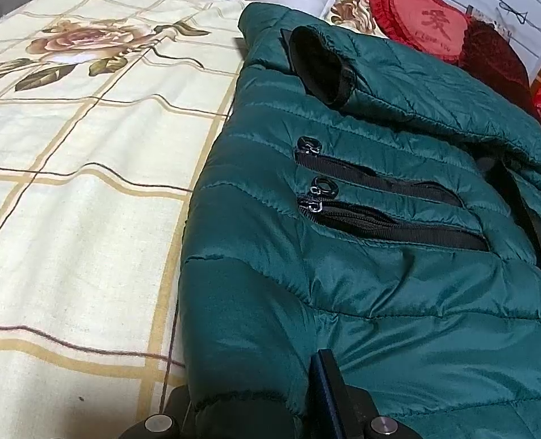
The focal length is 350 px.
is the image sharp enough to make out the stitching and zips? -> Yes, the stitching lines and zips are clear enough to make out.
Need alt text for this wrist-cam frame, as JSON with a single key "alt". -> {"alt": "Dark green quilted jacket with black zips laid on a cream patterned cover, with gripper tips at the bottom edge"}
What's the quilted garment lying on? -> It's lying on a cream fabric cover with a floral and line pattern.
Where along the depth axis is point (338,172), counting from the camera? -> 17.4 centimeters.
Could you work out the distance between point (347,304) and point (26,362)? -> 12.3 centimeters.
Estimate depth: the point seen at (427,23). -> 99.6 centimeters.
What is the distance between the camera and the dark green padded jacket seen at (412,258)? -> 13.9 centimeters.
